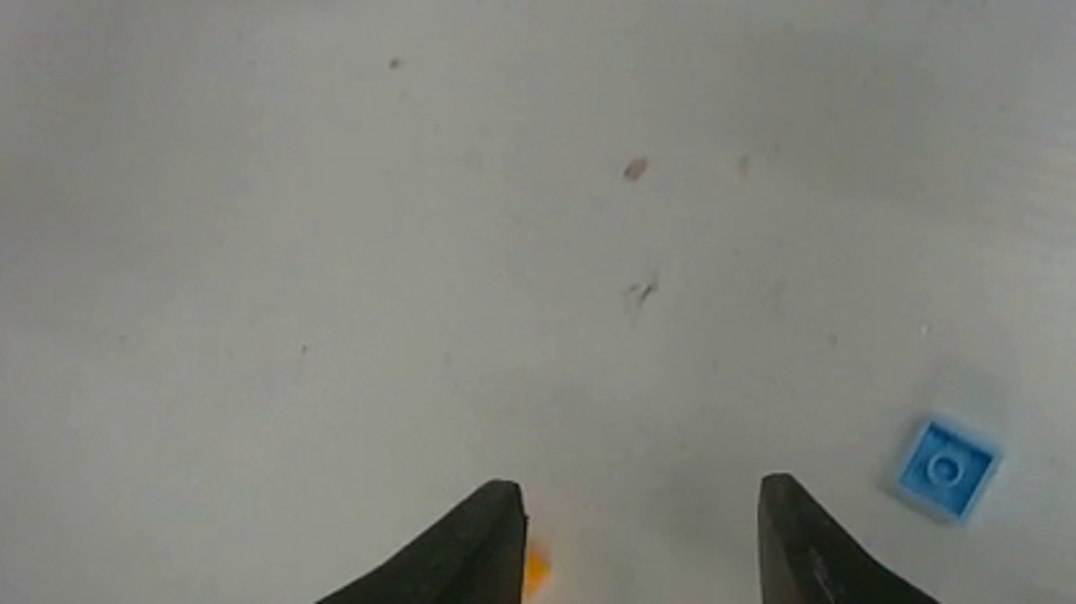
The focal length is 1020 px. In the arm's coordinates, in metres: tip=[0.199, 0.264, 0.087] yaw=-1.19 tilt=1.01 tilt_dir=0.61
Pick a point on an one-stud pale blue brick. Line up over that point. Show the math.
One-stud pale blue brick: at (946, 469)
Where the gripper would land: (761, 488)
Offset right in the image ≈ 0.038 m
Offset up in the image ≈ 0.003 m
Image right, in the arm's axes = (cos(yaw), sin(yaw)) = (cos(-1.19), sin(-1.19)) = (0.372, -0.928)
Image up, in the arm's axes = (-sin(yaw), cos(yaw)) = (0.928, 0.372)
Move = offset right * image right + offset up * image up = 0.038 * (0.372, -0.928) + 0.003 * (0.928, 0.372) = (0.017, -0.034) m
Goal = tip + move = (0.199, 0.264) + (0.017, -0.034) = (0.216, 0.230) m
Length of the move = sqrt(0.017^2 + (-0.034)^2) = 0.038 m
Lined up to begin with (within 0.02 m)? 0.038 >= 0.02, so no
